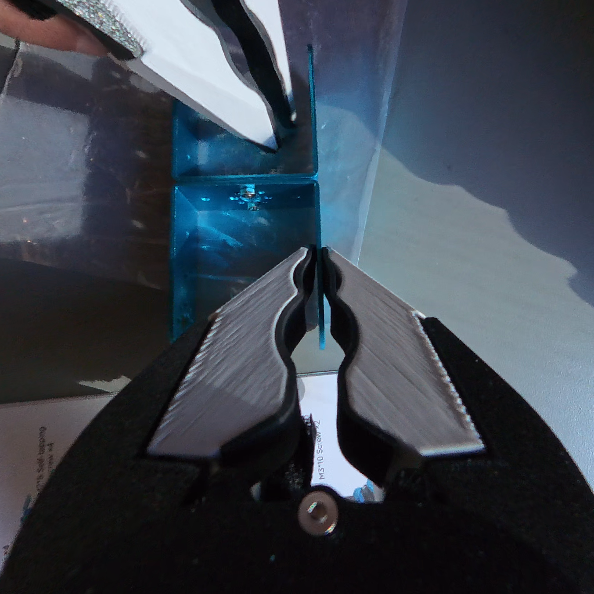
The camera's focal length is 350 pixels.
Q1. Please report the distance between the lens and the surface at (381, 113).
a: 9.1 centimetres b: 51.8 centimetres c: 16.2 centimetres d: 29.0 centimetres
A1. c

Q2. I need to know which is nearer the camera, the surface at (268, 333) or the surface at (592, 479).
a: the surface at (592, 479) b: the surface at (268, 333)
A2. b

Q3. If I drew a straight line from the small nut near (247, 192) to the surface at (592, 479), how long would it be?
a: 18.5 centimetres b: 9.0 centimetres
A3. a

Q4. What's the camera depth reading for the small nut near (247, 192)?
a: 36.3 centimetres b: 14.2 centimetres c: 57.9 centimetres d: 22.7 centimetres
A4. b

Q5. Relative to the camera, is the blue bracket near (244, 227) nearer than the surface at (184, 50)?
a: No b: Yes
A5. a

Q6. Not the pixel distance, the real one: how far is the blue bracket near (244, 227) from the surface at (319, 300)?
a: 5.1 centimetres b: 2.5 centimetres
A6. a

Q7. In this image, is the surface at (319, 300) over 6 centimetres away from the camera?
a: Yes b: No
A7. a

